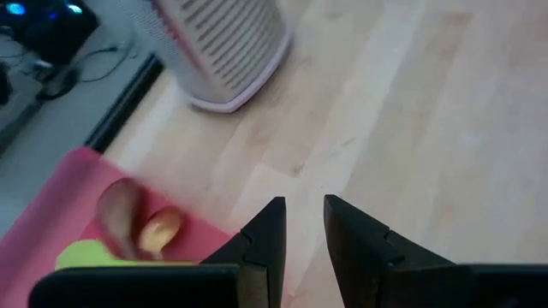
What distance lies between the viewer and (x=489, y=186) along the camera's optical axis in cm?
23.8

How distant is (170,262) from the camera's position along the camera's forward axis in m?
0.278

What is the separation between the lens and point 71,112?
6.118 feet

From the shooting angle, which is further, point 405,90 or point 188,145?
point 188,145

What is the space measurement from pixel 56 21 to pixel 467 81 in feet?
8.662

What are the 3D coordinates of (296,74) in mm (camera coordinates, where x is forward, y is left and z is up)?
(340, -25, 100)

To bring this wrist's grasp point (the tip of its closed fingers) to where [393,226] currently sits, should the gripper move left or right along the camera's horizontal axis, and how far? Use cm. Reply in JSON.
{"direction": "right", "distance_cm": 9.5}

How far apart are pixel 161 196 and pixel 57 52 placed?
2.430 metres

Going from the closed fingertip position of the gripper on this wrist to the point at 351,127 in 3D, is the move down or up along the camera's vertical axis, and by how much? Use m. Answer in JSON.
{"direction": "up", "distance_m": 0.050}

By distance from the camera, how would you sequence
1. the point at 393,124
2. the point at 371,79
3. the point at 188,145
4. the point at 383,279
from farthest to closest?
the point at 188,145
the point at 371,79
the point at 393,124
the point at 383,279

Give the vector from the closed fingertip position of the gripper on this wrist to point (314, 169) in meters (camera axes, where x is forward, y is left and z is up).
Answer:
(0.177, -0.029, 0.006)

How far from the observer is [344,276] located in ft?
0.272

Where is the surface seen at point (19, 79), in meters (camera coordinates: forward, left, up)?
(1.846, 1.729, 0.522)

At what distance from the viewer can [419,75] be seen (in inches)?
11.66

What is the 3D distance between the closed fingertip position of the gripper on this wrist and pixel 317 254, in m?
0.166

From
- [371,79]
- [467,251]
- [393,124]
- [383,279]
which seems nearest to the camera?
[383,279]

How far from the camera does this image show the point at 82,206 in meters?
0.333

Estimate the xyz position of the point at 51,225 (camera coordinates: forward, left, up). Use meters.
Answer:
(0.322, 0.264, -0.081)

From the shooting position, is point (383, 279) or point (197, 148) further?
point (197, 148)

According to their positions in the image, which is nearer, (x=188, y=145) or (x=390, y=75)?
(x=390, y=75)

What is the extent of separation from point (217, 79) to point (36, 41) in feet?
7.964

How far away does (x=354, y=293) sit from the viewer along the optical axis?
0.076 metres

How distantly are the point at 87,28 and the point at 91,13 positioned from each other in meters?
0.121

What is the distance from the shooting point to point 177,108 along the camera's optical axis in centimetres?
37.0

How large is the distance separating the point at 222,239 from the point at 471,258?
0.726 ft

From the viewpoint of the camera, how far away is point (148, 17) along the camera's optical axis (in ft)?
0.782
